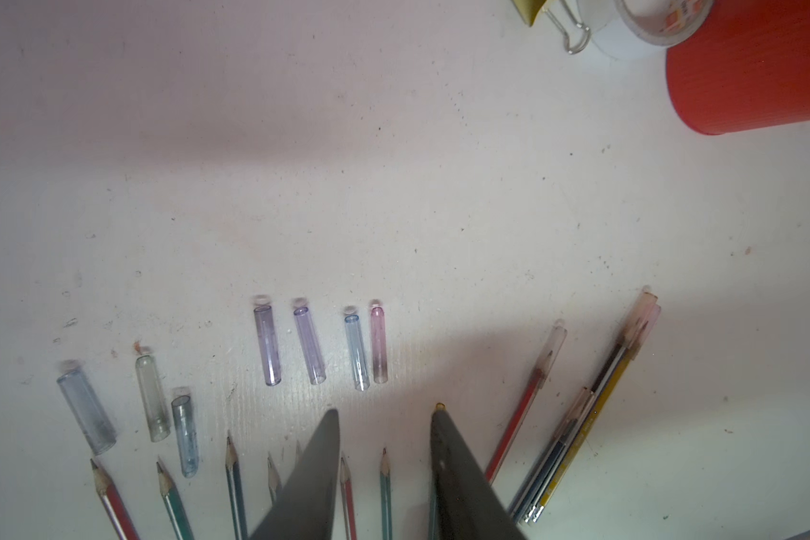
depth from camera for the red pencil seen at <108, 493>
Reply in plain English.
The depth is 19.1 centimeters.

Which way, and how far, should the hand shift sideways to be centered on the red pencil seen at <108, 493>? Reply in plain English.
It comes to 16.6 centimeters to the left.

In the image seen by the wrist camera, must the arm shift upward or downward to aim at the red pencil seen at <108, 493>? Reply in plain English.
Shift down, then it points at the red pencil seen at <108, 493>.

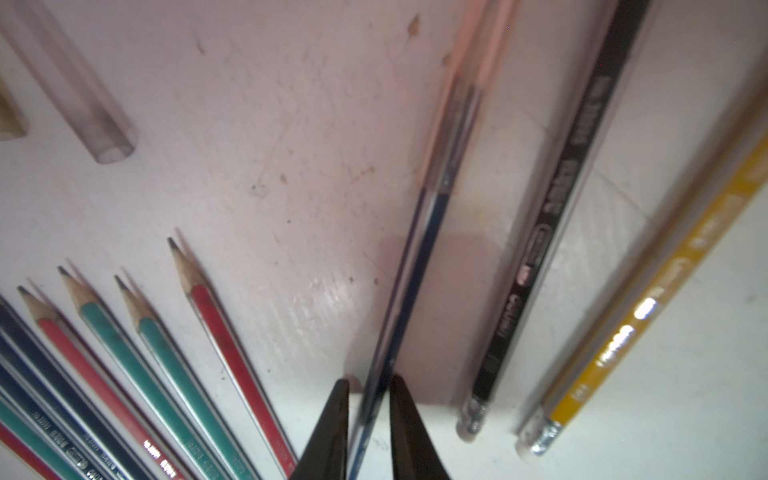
depth from camera for the dark blue pencil seen at <60, 401>
Reply in plain English.
The depth is 14.0 centimeters.

Which way, and how far, should the hand shift sideways to be centered on the dark blue pencil seen at <60, 401>? Reply in plain English.
It comes to 16.4 centimeters to the left.

In the image seen by the wrist camera, must the arm shift upward or downward to aim at the dark blue pencil seen at <60, 401>? Reply in plain English.
Shift down, then it points at the dark blue pencil seen at <60, 401>.

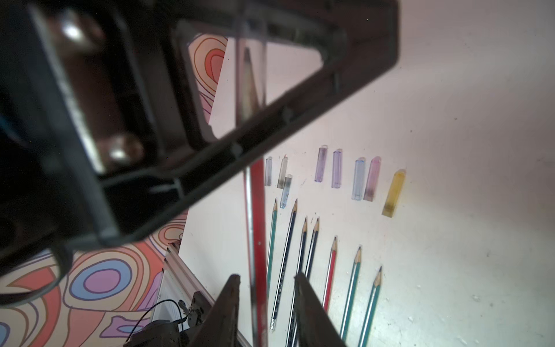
depth from camera for the green pencil seen at <374, 293>
Reply in plain English.
The depth is 21.7 centimeters.

Which way, and how far, should the hand shift sideways to be centered on the red pencil seen at <334, 246>? Reply in plain English.
It comes to 8.5 centimeters to the right.

In the image seen by the wrist camera, must the arm shift upward or downward to aim at the green pencil seen at <374, 293>? Reply in plain English.
Shift down, then it points at the green pencil seen at <374, 293>.

